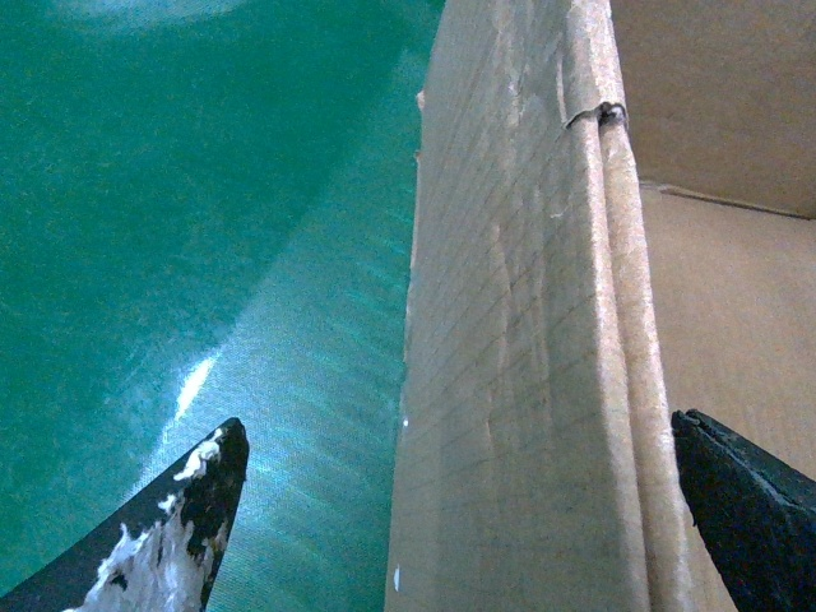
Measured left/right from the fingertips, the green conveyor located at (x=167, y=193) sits 14.8 centimetres left.
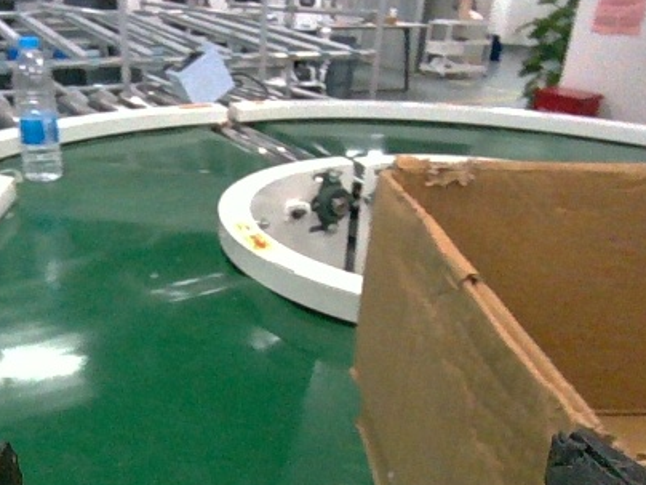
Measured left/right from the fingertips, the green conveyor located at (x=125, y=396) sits 9.9 centimetres left.
